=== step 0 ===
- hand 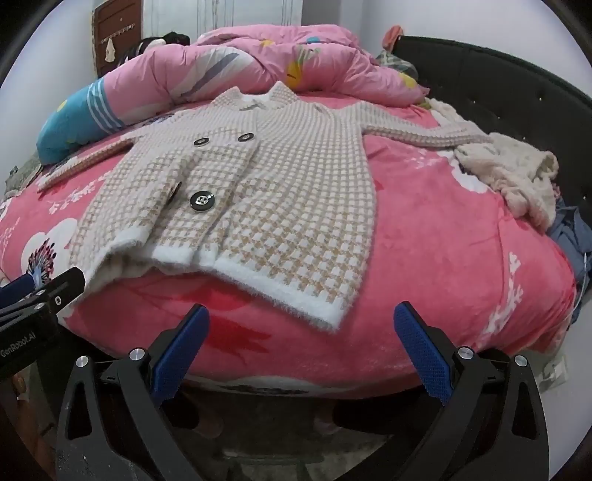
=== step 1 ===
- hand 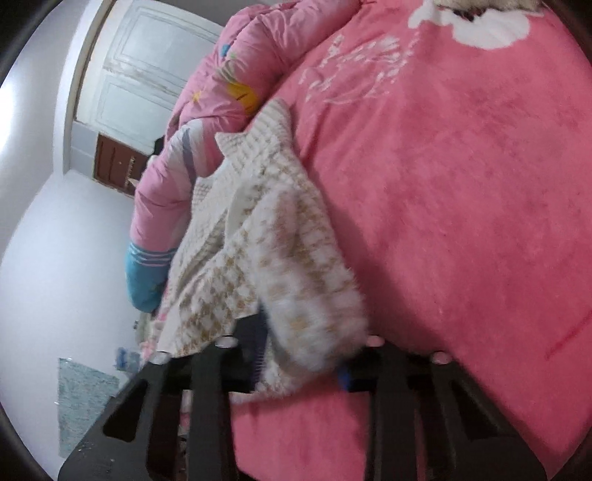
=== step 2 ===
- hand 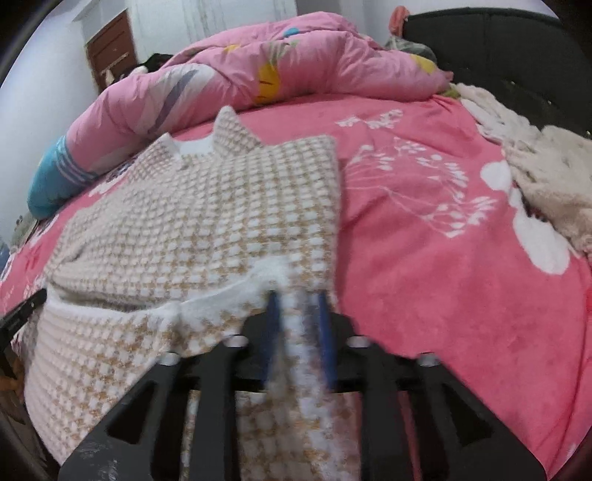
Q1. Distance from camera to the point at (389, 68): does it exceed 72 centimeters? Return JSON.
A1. {"estimate": false}

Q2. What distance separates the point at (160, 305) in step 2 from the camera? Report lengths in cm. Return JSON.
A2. {"estimate_cm": 13.3}

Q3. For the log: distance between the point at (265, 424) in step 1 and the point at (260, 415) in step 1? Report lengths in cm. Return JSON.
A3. {"estimate_cm": 0.9}

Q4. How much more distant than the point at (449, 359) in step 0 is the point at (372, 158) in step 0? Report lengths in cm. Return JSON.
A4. {"estimate_cm": 31.3}

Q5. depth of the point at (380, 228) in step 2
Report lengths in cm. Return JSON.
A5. {"estimate_cm": 16.7}

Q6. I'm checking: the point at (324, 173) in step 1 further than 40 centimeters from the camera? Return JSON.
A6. {"estimate": false}

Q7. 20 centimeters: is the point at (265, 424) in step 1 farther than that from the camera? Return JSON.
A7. {"estimate": false}

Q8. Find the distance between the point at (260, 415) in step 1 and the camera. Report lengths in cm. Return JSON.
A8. {"estimate_cm": 12.6}

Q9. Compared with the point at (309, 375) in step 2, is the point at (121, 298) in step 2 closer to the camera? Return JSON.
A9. {"estimate": false}

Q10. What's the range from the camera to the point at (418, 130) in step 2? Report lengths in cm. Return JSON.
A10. {"estimate_cm": 30.0}

